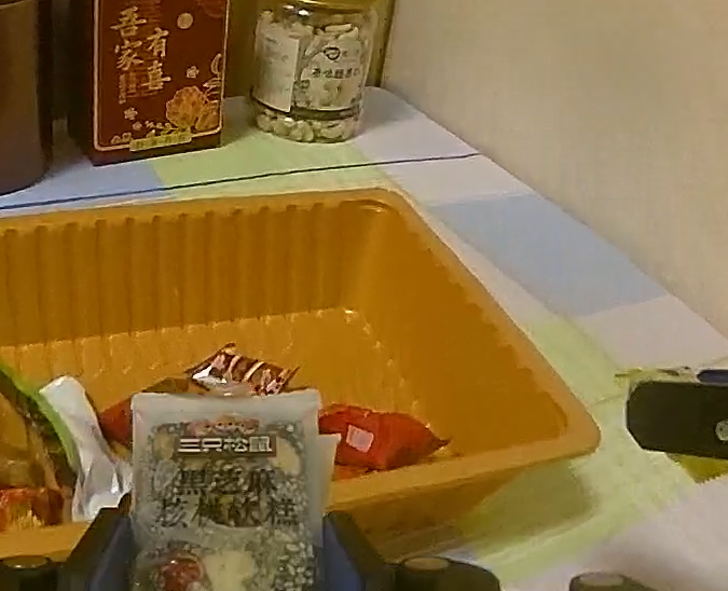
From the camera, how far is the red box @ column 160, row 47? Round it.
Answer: I'd say 54 centimetres.
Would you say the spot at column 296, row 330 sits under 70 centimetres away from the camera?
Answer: Yes.
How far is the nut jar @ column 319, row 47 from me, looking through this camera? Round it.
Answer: 61 centimetres from the camera.
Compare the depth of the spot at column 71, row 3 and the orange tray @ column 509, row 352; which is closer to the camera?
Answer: The orange tray @ column 509, row 352 is closer.
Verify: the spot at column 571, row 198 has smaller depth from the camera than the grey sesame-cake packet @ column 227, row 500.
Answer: No.
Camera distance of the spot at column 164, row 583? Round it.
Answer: The depth is 13 centimetres.
